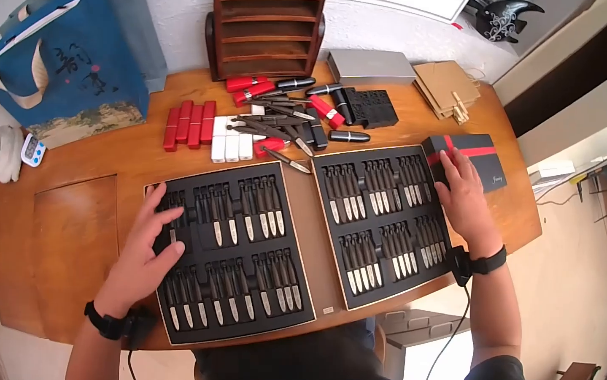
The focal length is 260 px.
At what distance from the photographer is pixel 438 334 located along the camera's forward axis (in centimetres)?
63.6

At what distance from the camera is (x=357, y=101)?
1.489ft

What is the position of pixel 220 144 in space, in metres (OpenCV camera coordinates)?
(-0.132, -0.072, 0.392)

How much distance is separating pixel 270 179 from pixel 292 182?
0.035 meters

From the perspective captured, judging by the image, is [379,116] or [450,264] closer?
[450,264]

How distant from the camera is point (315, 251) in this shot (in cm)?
37.5

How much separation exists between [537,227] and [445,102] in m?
0.464

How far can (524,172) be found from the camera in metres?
0.547

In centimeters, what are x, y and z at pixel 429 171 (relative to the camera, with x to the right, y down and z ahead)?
(23.6, -3.6, 44.6)

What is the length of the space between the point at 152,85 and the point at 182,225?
0.908ft

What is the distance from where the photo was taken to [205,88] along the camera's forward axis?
0.436 meters

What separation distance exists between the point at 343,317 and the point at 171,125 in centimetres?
41.8

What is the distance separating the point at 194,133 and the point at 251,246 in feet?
0.662

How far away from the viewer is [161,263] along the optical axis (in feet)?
0.937

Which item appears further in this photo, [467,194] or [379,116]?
[379,116]

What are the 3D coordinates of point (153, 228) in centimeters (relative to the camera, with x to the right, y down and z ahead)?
(-19.6, 4.8, 29.6)

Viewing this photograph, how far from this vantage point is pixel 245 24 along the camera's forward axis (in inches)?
12.91

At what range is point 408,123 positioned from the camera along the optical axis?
486 mm

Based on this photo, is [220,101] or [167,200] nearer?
[167,200]

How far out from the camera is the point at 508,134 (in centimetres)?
57.7

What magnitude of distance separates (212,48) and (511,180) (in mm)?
741
